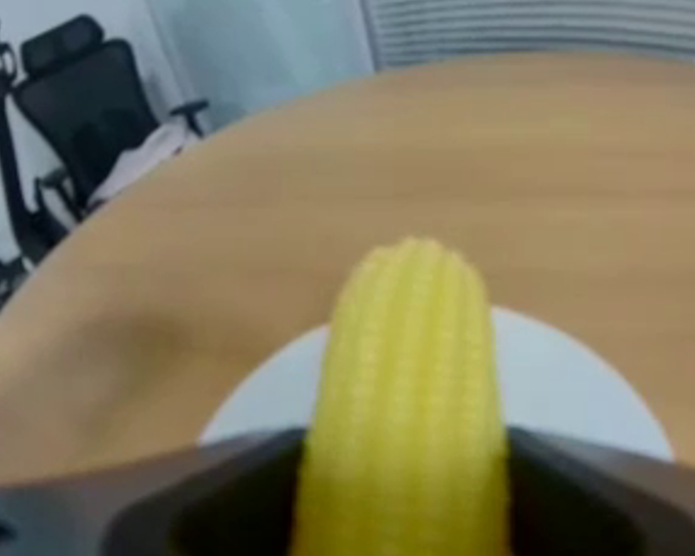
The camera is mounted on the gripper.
distance camera to the spot at (x=540, y=326): 0.123 m.
shallower of the spot at (x=81, y=324) and the spot at (x=278, y=489): The spot at (x=278, y=489).
3D dist the spot at (x=441, y=545) to the spot at (x=278, y=489): 0.038 m.
the spot at (x=441, y=545)/the spot at (x=261, y=224) closer to camera: The spot at (x=441, y=545).
which nearer the spot at (x=112, y=421) vs the spot at (x=353, y=122): The spot at (x=112, y=421).
measured distance the spot at (x=353, y=122) to the spot at (x=81, y=324): 0.322 m.
